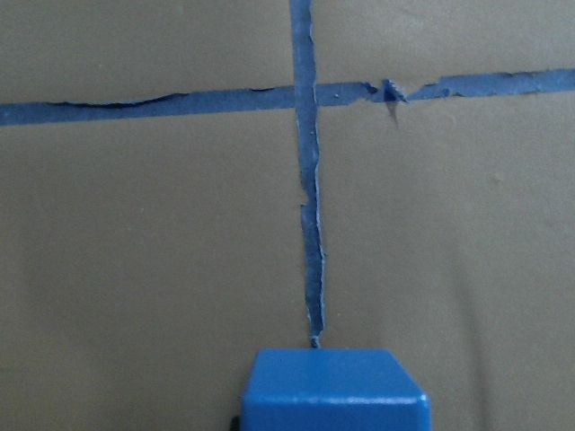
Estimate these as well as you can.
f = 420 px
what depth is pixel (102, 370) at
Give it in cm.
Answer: 18.2cm
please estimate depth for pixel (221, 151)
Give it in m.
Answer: 0.183m
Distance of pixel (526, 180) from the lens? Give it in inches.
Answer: 7.0in
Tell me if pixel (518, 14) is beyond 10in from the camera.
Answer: nope
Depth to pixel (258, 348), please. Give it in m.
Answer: 0.180m
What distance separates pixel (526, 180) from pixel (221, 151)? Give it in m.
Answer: 0.133m
